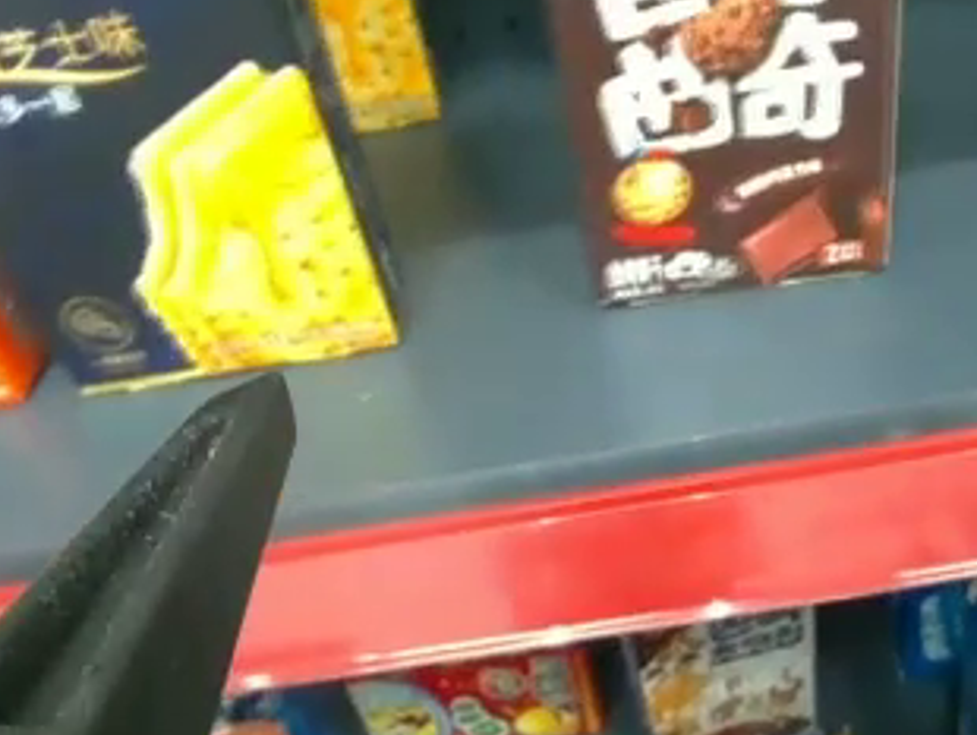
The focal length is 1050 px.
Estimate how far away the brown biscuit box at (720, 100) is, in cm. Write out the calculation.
Physical size ≈ 9.0 cm
Endpoints: (568, 100), (896, 100)
Size in the image = 896 - 568 = 328 px
Distance from the camera = focal length × physical size / size in the image = 1050 × 9.0 / 328 = 28.8 cm
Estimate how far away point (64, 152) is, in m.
0.27
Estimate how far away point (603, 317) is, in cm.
32.3
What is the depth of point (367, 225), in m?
0.30
